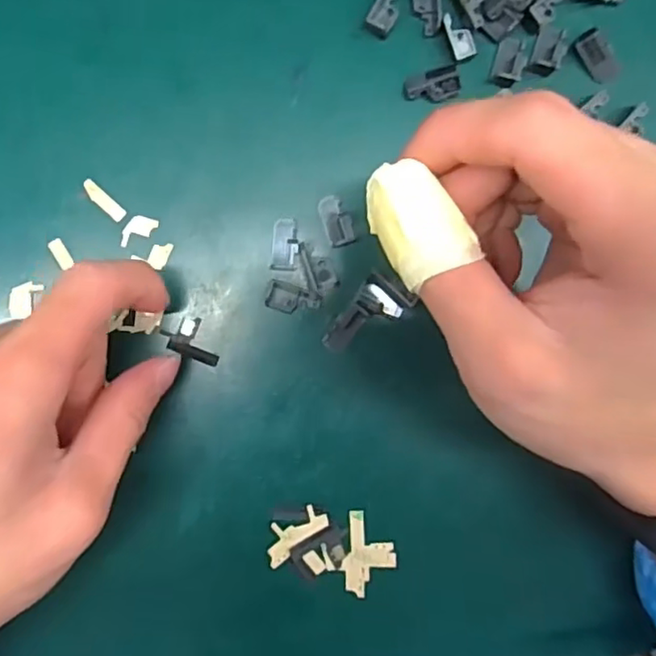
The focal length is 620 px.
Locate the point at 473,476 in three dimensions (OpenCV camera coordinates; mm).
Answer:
(57, 58, 267)

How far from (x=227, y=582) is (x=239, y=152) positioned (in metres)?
0.176

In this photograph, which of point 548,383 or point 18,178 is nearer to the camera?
point 548,383

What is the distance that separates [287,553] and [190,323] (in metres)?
0.101

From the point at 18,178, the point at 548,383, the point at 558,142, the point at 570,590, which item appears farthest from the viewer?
the point at 570,590

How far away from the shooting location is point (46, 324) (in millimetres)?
168

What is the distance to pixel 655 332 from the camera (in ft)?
0.502

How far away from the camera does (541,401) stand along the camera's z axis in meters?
0.170

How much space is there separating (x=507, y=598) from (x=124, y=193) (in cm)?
23.0

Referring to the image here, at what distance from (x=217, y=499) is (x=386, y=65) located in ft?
0.638

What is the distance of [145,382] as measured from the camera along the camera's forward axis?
21.9cm

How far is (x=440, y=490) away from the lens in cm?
26.6

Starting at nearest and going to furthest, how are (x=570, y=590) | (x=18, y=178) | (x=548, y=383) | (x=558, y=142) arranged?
(x=558, y=142)
(x=548, y=383)
(x=18, y=178)
(x=570, y=590)

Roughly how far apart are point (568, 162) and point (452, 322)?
0.050 meters

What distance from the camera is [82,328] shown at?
0.176m

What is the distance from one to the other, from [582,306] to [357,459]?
0.421 feet

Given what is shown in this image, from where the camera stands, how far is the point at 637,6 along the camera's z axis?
0.874 feet

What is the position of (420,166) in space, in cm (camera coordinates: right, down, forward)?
(2.5, -4.7, 17.4)

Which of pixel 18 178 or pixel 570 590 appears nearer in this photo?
pixel 18 178

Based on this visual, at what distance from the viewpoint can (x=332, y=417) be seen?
25.9 centimetres

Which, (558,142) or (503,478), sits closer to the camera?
(558,142)

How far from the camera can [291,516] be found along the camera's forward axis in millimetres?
260

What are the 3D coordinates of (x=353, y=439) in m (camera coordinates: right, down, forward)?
(0.009, 0.044, 0.261)
